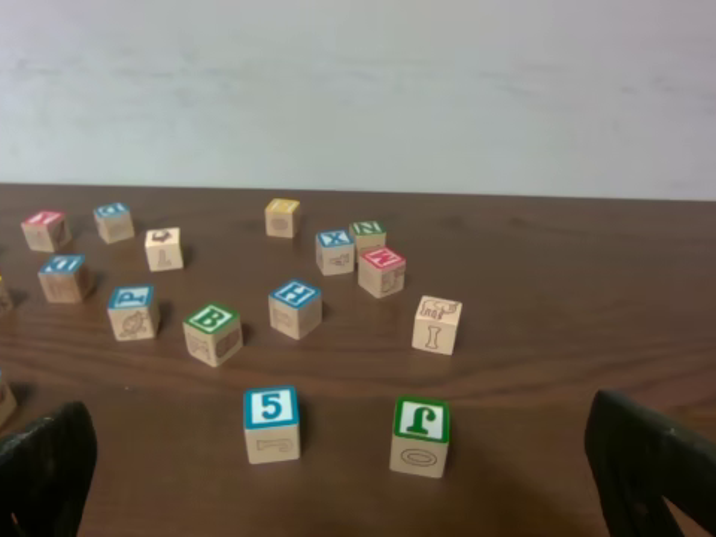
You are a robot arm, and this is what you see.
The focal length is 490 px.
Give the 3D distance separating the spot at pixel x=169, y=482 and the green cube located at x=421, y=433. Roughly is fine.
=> It comes to 0.14 m.
